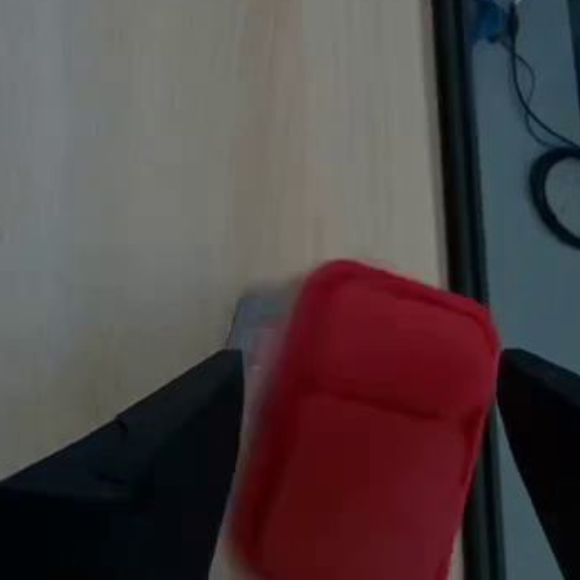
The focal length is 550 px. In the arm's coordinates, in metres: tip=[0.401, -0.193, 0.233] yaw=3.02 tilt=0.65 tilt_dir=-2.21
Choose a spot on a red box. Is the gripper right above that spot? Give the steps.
Red box: pixel (367, 421)
Going straight down, the gripper lands at: (374, 370)
Offset right in the image ≈ -0.010 m
Offset up in the image ≈ -0.008 m
Image right, in the arm's axes = (cos(yaw), sin(yaw)) = (cos(3.02), sin(3.02)) = (-0.993, 0.121)
Image up, in the arm's axes = (-sin(yaw), cos(yaw)) = (-0.121, -0.993)
Move = offset right * image right + offset up * image up = -0.010 * (-0.993, 0.121) + (-0.008) * (-0.121, -0.993) = (0.011, 0.007) m
Target = tip + move = (0.401, -0.193) + (0.011, 0.007) = (0.412, -0.186) m
Distance to move = sqrt(0.011^2 + 0.007^2) = 0.013 m
Lined up (within 0.02 m)? 0.013 < 0.02, so yes
